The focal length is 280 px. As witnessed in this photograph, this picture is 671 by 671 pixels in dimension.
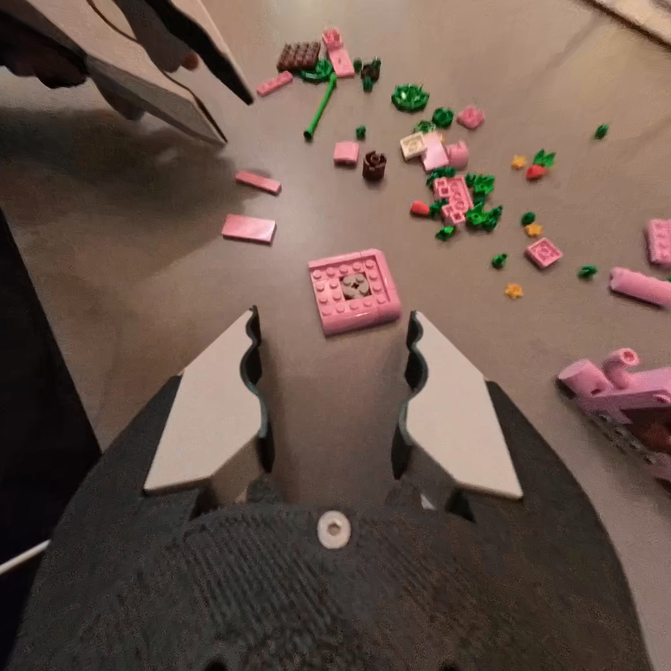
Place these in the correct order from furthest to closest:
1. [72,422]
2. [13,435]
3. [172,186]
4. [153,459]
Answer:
[172,186], [72,422], [13,435], [153,459]

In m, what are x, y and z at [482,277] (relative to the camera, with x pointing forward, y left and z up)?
(0.176, -0.091, 0.036)

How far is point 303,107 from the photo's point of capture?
0.736ft

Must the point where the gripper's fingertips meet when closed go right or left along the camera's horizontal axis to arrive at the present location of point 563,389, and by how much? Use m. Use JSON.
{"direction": "right", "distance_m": 0.124}

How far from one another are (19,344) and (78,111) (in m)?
0.198

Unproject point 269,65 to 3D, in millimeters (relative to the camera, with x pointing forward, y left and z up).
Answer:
(241, 56, 231)

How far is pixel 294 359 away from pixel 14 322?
14.7 cm

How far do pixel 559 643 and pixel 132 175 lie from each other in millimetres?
283

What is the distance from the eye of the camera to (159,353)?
157 mm

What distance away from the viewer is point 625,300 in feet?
0.561

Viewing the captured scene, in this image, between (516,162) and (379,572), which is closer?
(379,572)

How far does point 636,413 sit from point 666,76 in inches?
12.60

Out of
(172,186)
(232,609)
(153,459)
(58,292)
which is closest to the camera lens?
(232,609)

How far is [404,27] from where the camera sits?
0.261 m

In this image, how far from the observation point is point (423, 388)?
0.281ft

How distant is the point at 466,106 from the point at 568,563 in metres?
0.293

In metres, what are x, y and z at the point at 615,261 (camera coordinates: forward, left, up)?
(0.180, -0.179, 0.047)

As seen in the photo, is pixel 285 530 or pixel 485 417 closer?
pixel 285 530

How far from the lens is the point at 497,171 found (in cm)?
20.4

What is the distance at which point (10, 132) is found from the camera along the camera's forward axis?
0.210 m

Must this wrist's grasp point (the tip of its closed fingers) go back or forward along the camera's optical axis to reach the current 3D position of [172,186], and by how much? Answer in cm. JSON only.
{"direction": "forward", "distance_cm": 4.3}

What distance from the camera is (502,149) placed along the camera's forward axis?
8.34 inches

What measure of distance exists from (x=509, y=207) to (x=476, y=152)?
0.176 feet

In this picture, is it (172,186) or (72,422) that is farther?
(172,186)

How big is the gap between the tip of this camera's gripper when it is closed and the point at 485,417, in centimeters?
9.4

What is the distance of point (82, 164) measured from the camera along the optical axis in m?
0.201

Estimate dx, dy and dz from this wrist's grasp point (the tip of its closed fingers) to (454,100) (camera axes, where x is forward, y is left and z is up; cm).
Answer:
(7.7, -9.7, 17.7)
